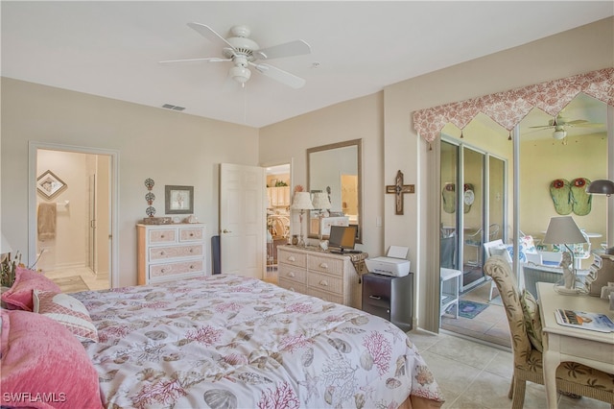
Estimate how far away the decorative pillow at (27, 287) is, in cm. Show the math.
Edge pixels: (16, 268), (60, 292)
Real size: about 27.5 cm
Size in pixels = sqrt((60 - 16)^2 + (292 - 268)^2) = 50 px
Focal length: about 320 px
Distance from the camera = focal length * real size / size in pixels = 320 * 27.5 / 50 = 176.0 cm
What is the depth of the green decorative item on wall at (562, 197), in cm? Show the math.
Edge pixels: (558, 178), (562, 215)
Real size: about 32.6 cm
Size in pixels = sqrt((562 - 558)^2 + (215 - 178)^2) = 37 px
Distance from the camera = focal length * real size / size in pixels = 320 * 32.6 / 37 = 281.9 cm
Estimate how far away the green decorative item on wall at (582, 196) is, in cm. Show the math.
Edge pixels: (579, 177), (582, 216)
Real size: about 32.8 cm
Size in pixels = sqrt((582 - 579)^2 + (216 - 177)^2) = 39 px
Distance from the camera = focal length * real size / size in pixels = 320 * 32.8 / 39 = 269.1 cm
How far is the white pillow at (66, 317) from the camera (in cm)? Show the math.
Edge pixels: (33, 291), (97, 331)
Real size: about 36.7 cm
Size in pixels = sqrt((97 - 33)^2 + (331 - 291)^2) = 75 px
Distance from the camera = focal length * real size / size in pixels = 320 * 36.7 / 75 = 156.6 cm
